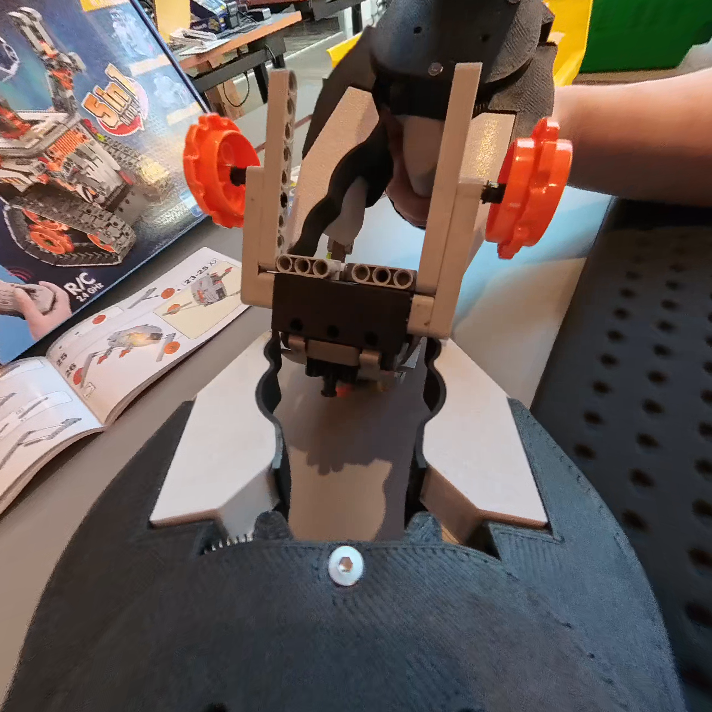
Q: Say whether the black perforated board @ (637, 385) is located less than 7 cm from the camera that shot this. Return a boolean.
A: false
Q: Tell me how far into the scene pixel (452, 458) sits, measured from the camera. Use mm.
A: Its depth is about 72 mm.
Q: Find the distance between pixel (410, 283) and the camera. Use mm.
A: Pixel (410, 283) sits about 112 mm away.
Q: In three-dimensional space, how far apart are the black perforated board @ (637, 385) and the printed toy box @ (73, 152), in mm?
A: About 460 mm.
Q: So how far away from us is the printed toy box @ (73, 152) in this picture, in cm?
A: Depth: 26.4 cm.
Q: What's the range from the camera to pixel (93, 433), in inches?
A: Maybe 8.8 in.
